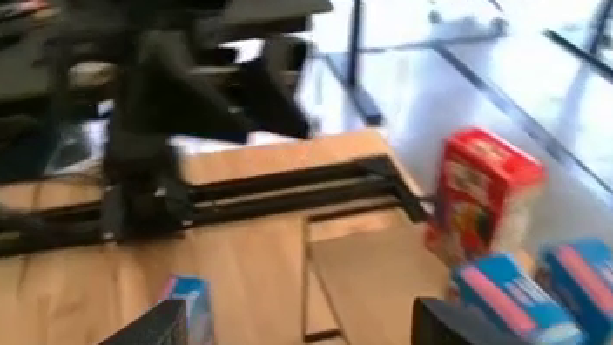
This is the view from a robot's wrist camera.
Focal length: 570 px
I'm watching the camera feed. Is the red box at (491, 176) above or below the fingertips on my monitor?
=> above
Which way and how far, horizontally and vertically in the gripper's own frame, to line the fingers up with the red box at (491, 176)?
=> 17.3 cm right / 6.4 cm down
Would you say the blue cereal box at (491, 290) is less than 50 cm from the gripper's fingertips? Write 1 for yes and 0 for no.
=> 1
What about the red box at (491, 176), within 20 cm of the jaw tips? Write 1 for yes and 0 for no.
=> 0
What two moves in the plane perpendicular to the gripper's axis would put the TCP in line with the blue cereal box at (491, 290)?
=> 13.0 cm right / 9.9 cm down
